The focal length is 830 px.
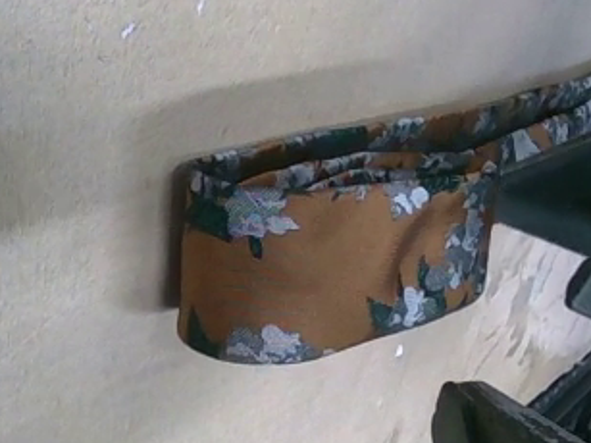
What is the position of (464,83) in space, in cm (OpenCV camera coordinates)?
(5.6, -4.5, 28.0)

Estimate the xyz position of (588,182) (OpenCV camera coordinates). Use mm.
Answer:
(82, -11, 237)

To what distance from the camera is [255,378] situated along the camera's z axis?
233mm

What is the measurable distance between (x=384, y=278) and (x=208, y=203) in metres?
0.04

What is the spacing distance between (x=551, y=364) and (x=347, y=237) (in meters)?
0.36

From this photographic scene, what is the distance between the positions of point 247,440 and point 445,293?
79 millimetres

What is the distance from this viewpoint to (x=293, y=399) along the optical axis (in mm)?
256

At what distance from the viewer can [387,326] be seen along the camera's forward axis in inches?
7.42

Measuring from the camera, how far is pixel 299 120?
21.1 centimetres

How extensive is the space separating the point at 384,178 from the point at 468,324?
0.18 m

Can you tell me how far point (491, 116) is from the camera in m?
0.28

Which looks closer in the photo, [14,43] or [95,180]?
[14,43]

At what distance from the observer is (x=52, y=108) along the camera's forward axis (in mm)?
148

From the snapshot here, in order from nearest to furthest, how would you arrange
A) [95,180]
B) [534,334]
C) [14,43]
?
1. [14,43]
2. [95,180]
3. [534,334]

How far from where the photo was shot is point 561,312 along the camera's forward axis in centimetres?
47.7

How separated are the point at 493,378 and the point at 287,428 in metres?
0.19

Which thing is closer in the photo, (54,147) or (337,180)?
(54,147)

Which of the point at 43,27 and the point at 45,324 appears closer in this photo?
the point at 43,27

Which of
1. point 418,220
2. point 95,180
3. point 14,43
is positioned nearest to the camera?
point 14,43

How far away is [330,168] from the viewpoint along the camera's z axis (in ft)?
0.68

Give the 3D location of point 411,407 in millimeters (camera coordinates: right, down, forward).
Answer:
(47, 76, 338)

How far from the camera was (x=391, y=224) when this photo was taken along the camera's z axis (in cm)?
18.2

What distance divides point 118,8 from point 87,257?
0.05m
